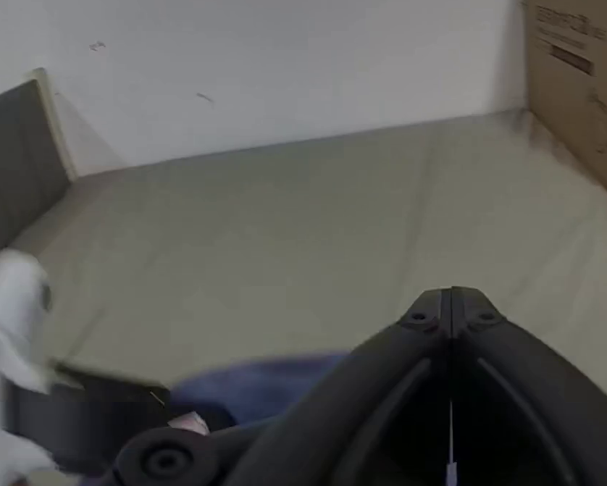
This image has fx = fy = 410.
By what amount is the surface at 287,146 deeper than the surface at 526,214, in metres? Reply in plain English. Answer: That's about 0.508 meters.
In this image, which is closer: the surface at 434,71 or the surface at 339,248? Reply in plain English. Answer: It looks like the surface at 339,248 is nearer.
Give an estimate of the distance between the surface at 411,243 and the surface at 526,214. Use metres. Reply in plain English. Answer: approx 0.203 meters
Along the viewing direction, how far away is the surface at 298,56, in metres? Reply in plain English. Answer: Roughly 1.032 meters from the viewpoint.
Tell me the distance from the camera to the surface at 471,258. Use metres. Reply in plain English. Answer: It's roughly 0.573 meters from the lens.
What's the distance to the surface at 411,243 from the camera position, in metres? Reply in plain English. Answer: The camera is 0.643 meters from the surface at 411,243.
